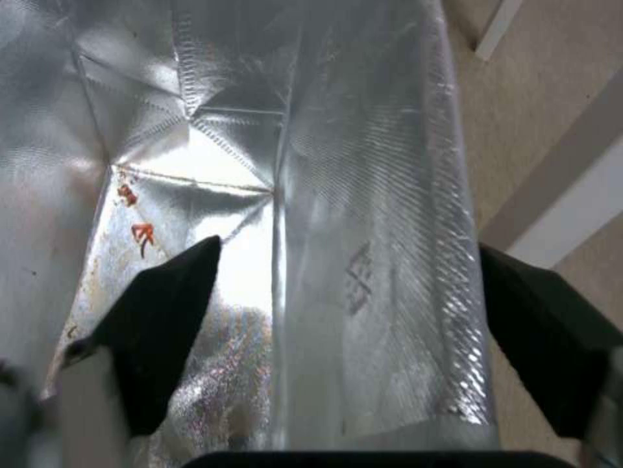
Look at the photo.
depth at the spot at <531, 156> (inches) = 20.5
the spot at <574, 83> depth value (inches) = 26.1
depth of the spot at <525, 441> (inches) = 12.3
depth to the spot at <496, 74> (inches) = 24.1
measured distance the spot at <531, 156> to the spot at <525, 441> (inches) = 14.2
